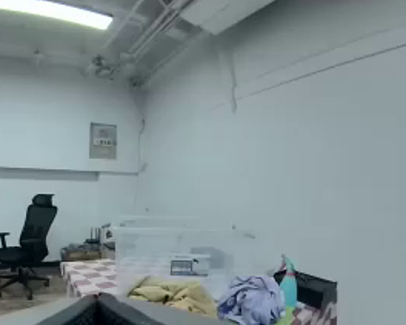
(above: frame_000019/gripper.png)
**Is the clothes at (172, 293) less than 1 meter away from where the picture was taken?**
yes

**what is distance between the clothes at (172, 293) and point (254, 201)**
roughly 1.85 meters

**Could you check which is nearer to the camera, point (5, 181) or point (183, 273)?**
point (183, 273)

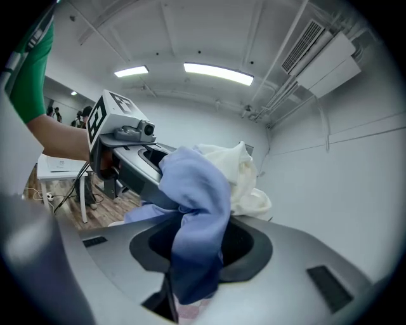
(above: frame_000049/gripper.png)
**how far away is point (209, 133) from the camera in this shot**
roughly 2.65 meters

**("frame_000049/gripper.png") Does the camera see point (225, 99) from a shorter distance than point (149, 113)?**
yes

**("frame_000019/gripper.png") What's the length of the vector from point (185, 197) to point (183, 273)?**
roughly 2.15 meters

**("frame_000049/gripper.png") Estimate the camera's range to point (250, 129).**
roughly 2.53 meters

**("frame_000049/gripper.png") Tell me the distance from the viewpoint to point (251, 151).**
roughly 2.54 meters

